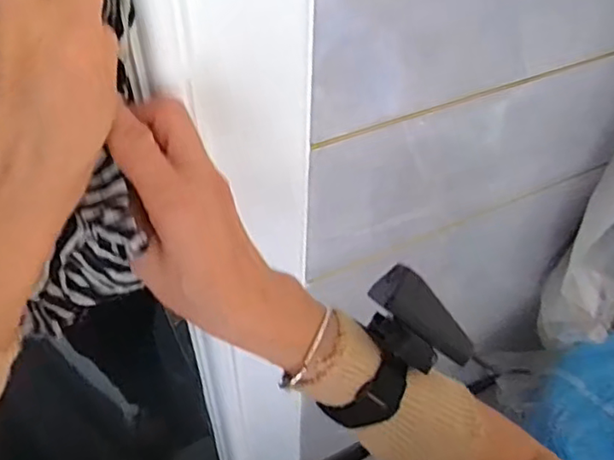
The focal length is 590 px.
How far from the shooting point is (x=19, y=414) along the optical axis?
52.26 inches

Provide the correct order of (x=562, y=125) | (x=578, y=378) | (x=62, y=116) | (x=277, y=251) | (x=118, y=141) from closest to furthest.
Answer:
(x=62, y=116) < (x=118, y=141) < (x=277, y=251) < (x=562, y=125) < (x=578, y=378)

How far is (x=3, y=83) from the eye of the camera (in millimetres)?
231

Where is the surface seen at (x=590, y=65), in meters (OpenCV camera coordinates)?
(0.277, -0.161, 0.558)

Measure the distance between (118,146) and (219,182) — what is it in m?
0.05

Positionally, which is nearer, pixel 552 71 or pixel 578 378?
pixel 552 71

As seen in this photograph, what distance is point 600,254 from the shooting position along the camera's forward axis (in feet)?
2.33

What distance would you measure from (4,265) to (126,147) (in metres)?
0.08

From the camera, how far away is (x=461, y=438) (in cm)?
37.0

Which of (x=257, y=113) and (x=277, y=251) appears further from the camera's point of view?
(x=277, y=251)

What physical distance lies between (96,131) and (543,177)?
23.67 inches

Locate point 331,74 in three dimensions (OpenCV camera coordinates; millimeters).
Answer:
(18, -113, 422)

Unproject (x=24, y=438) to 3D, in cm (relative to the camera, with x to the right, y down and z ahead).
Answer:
(-60.3, 44.3, 132.7)

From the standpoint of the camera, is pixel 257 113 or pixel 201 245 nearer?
pixel 201 245

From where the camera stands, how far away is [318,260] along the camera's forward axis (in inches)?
23.87

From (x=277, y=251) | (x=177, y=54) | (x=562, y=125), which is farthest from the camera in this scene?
(x=562, y=125)

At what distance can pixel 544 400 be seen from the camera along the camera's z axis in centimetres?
92.0

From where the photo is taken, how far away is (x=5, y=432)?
1.30 m

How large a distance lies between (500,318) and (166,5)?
803 millimetres

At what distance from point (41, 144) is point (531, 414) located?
88.9 centimetres

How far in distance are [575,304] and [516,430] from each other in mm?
463

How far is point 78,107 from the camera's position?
244 mm

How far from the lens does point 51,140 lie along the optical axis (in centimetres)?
24.5
